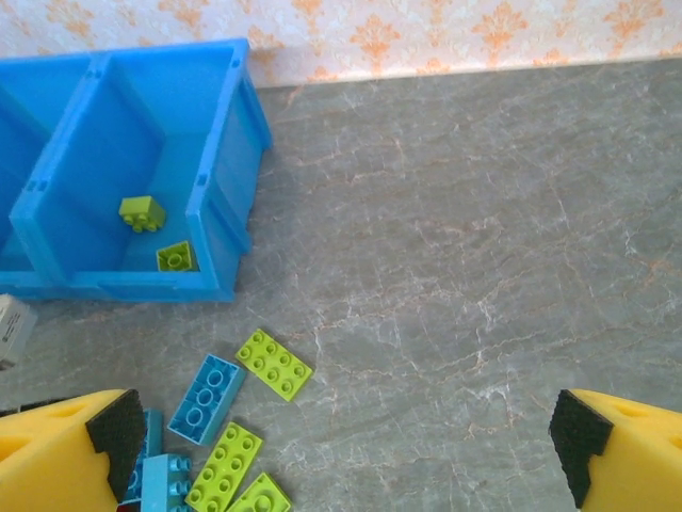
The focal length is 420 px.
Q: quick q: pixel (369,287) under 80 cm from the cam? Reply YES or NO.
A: YES
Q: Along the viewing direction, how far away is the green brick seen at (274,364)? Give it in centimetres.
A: ~35.2 cm
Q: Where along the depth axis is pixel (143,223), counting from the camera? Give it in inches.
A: ~16.8 in
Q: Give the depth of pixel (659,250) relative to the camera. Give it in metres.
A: ~0.363 m
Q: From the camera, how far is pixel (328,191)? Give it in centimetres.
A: ~44.1 cm
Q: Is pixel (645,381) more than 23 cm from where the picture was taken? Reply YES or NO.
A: YES
